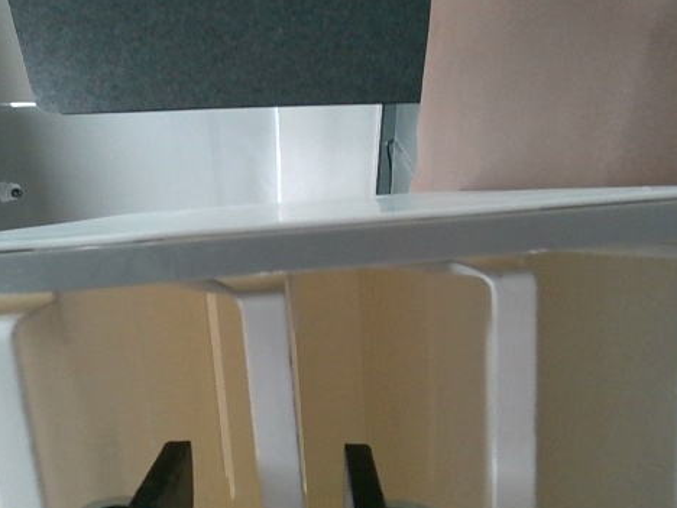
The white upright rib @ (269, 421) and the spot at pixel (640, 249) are 11.7cm apart.
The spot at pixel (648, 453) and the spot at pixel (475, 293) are 10.1cm apart.
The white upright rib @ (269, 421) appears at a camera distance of 14.5cm.
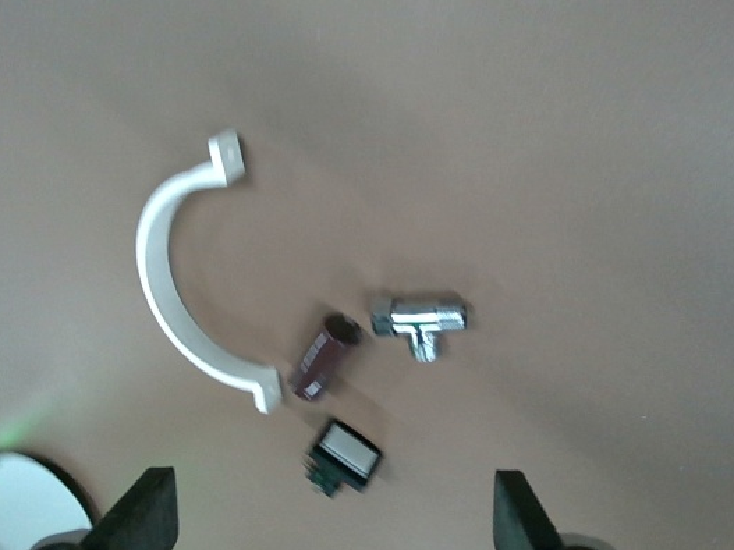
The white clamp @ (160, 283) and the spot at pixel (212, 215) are 7.0cm apart.
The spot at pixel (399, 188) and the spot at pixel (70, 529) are 51.8cm apart.
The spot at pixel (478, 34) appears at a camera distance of 28.5cm.
